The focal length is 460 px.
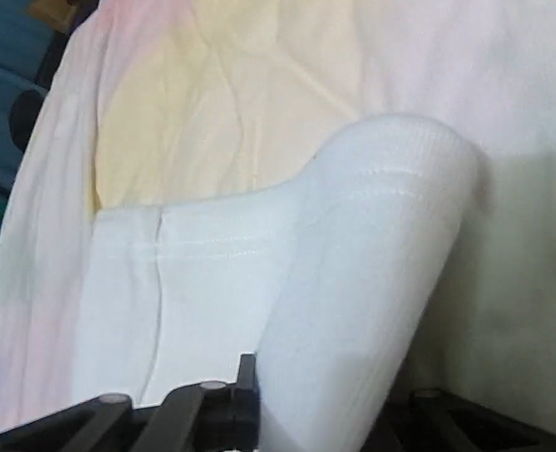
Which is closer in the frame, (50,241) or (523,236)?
(523,236)

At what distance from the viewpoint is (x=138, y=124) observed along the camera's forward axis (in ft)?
0.972

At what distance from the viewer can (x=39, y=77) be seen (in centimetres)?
139.6

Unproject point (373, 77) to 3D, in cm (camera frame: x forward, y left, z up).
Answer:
(16.1, -3.5, 5.5)

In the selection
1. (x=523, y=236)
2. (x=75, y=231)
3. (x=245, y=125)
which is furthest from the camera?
(x=75, y=231)

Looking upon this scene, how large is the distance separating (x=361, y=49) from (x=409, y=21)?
2.3 cm

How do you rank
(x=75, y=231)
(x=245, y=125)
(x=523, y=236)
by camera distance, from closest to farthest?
(x=523, y=236) → (x=245, y=125) → (x=75, y=231)

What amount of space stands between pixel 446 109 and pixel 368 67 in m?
0.045

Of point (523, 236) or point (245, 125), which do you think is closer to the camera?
point (523, 236)

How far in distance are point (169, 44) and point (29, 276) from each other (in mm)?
243

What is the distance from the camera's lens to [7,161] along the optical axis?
140.0 cm

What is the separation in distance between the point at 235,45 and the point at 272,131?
8.3 centimetres

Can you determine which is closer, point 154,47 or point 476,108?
point 476,108

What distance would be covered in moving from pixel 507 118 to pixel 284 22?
0.136m

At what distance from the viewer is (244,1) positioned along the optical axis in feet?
0.820

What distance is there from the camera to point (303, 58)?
0.194 metres

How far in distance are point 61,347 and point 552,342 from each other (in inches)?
11.49

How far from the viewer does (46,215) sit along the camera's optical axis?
0.385 metres

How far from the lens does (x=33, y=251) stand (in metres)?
0.386

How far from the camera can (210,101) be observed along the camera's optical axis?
0.238 m

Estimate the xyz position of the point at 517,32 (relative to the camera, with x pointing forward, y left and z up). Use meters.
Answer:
(0.117, -0.072, 0.060)

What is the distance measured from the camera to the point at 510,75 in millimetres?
116

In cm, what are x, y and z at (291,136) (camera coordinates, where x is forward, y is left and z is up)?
(17.9, -0.5, 3.5)
